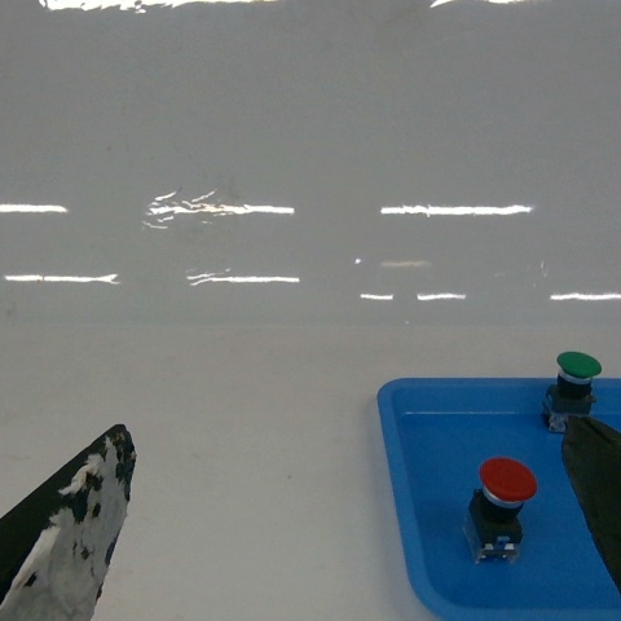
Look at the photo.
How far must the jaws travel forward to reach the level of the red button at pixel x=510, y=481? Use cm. 17.6 cm
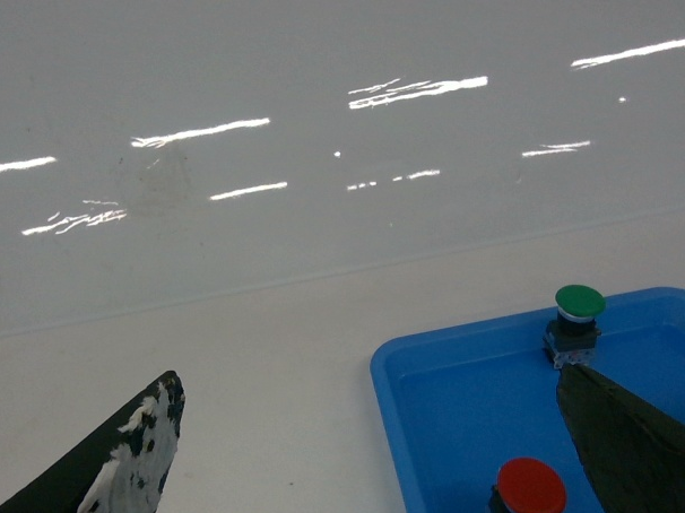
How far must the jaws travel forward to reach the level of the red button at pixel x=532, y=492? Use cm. 9.1 cm
